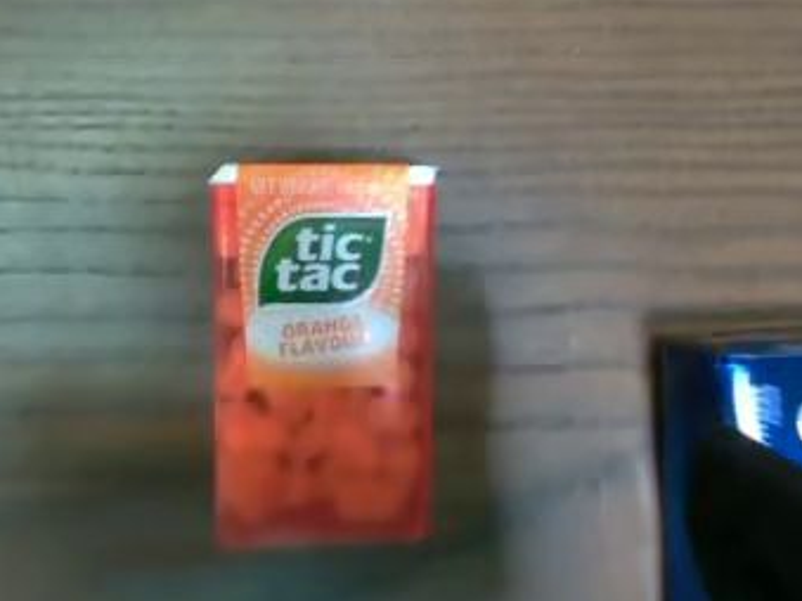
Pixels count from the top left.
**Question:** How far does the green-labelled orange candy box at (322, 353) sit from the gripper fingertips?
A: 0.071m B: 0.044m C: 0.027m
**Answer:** C

